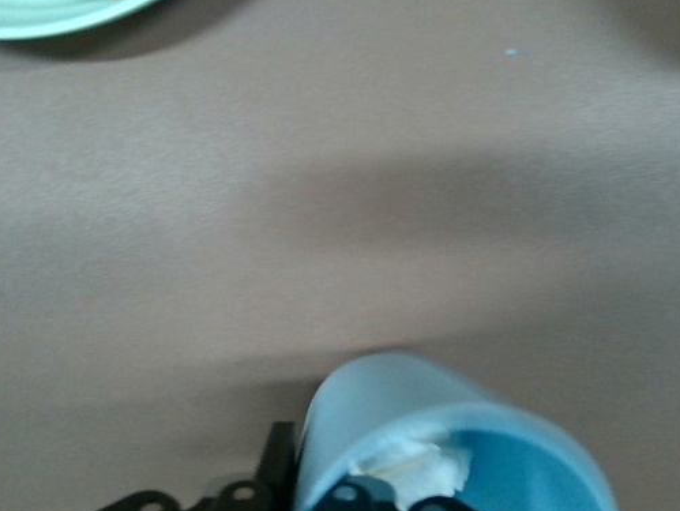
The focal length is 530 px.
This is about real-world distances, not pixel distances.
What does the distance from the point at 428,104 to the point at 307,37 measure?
4.6 cm

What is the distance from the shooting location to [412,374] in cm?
17.5

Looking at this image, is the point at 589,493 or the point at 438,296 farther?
the point at 438,296

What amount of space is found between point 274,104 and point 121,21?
0.056m

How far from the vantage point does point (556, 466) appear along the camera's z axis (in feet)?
0.518

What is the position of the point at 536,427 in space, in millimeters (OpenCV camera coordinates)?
(68, 60, 181)

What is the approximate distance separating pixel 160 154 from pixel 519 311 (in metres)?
0.139

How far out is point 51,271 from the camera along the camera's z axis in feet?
0.611

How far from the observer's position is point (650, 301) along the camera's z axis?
0.191 m

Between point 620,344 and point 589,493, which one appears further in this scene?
point 620,344

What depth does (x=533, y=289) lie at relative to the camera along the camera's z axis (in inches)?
7.49

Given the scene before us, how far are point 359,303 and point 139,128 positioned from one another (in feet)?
0.316

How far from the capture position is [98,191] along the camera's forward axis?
183 millimetres

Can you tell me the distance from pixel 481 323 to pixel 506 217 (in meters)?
0.039

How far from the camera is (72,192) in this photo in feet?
0.600

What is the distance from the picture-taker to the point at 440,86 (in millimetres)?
180

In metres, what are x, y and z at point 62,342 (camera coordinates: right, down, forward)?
(-0.101, 0.032, 0.190)

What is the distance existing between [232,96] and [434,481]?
0.472 ft

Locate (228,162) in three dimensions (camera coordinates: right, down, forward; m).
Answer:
(-0.038, -0.032, 0.182)

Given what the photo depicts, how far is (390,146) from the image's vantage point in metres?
0.183
